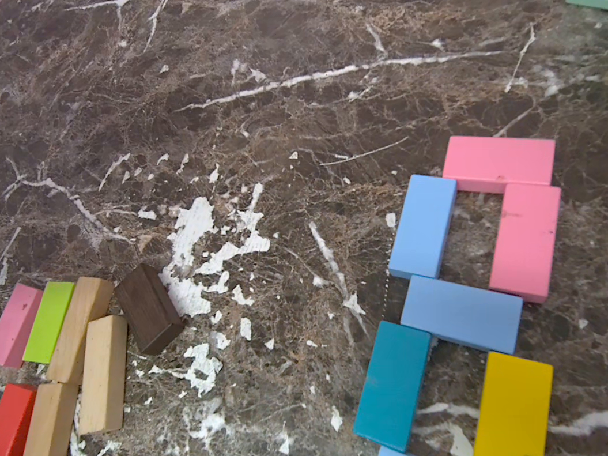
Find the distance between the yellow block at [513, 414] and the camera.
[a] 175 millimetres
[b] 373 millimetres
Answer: a
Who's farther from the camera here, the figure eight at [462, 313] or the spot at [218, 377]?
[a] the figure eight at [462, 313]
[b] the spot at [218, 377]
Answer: b
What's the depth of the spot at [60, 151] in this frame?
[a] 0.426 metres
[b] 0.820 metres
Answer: a
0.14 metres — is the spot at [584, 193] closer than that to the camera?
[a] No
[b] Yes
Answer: a
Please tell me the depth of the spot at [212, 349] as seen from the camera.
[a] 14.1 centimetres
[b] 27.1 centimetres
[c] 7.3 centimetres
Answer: b
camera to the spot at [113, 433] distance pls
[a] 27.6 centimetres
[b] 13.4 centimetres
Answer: a
